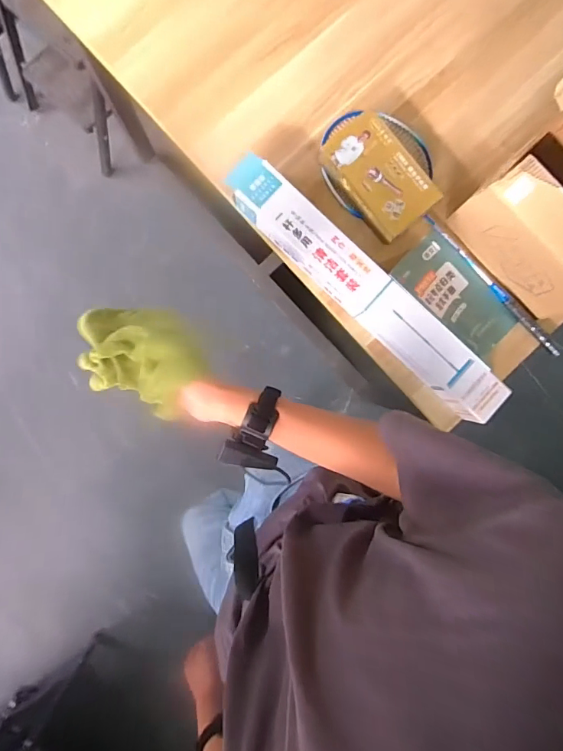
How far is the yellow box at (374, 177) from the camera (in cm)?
83.4
